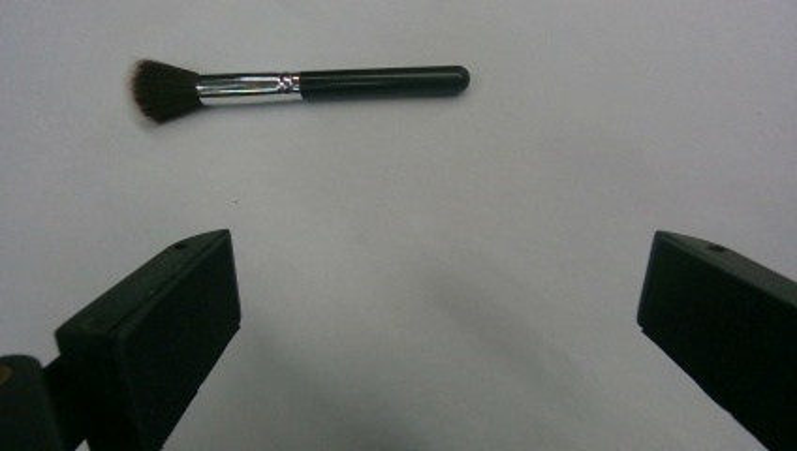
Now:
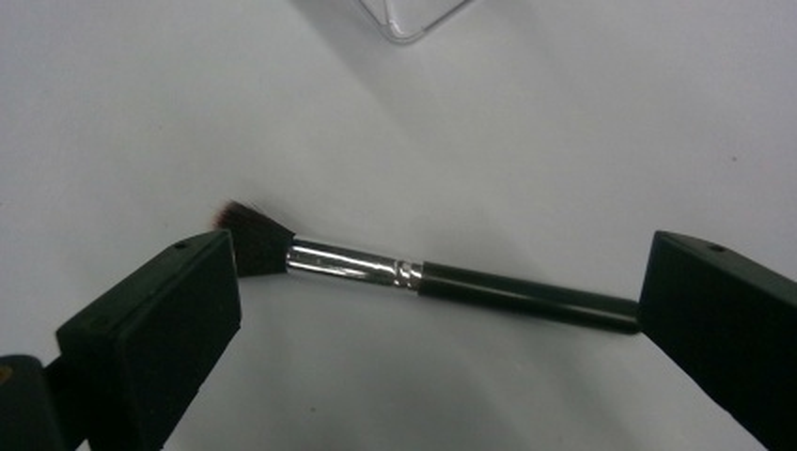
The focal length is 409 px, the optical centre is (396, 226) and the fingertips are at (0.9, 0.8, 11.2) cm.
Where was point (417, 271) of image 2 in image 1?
[296, 75]
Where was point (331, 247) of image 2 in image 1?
[229, 74]
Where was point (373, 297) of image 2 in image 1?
[269, 107]
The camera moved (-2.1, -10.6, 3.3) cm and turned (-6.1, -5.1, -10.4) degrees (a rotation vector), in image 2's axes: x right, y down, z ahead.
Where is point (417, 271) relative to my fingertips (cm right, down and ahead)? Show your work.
Match in image 1: (296, 75)
Lens distortion: small
Without the rotation = (296, 75) rotated by (6.1, 5.1, 10.4) degrees = (363, 13)
Shift in y = 13 − 271 = -258 px
Pixels from centre = 13 − 226 = -213 px
Depth = (focal length × move down − pixels from centre × move ahead) ÷ shift = (409 × (-10.6) − (-213) × 3.3) ÷ (-258) = (-4335.4 − (-702.9)) ÷ (-258) = -3632.5 ÷ (-258) = 14.1 cm
Right of the camera = (x − centre x) × depth ÷ focal length = (417 − 396) × 14.1 ÷ 409 = 0.7 cm
Down from the camera = (y − centre y) × depth ÷ focal length = (271 − 226) × 14.1 ÷ 409 = 1.6 cm
Offset = (right, down, depth) − fingertips = (0.7, 1.6, 14.1) − (0.9, 0.8, 11.2) = (-0.2, 0.8, 2.9) cm
Would closing now pinch that exact spot? no
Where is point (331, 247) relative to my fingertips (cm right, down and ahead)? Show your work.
Match in image 1: (229, 74)
Lens distortion: small
Without the rotation = (229, 74) rotated by (6.1, 5.1, 10.4) degrees = (297, 2)
Shift in y = 2 − 247 = -245 px
Pixels from centre = 2 − 226 = -224 px
Depth = (focal length × move down − pixels from centre × move ahead) ÷ shift = (409 × (-10.6) − (-224) × 3.3) ÷ (-245) = (-4335.4 − (-739.2)) ÷ (-245) = -3596.2 ÷ (-245) = 14.7 cm
Right of the camera = (x − centre x) × depth ÷ focal length = (331 − 396) × 14.7 ÷ 409 = -2.3 cm
Down from the camera = (y − centre y) × depth ÷ focal length = (247 − 226) × 14.7 ÷ 409 = 0.8 cm
Offset = (right, down, depth) − fingertips = (-2.3, 0.8, 14.7) − (0.9, 0.8, 11.2) = (-3.2, 0.0, 3.5) cm
Would closing now pinch that exact spot? no
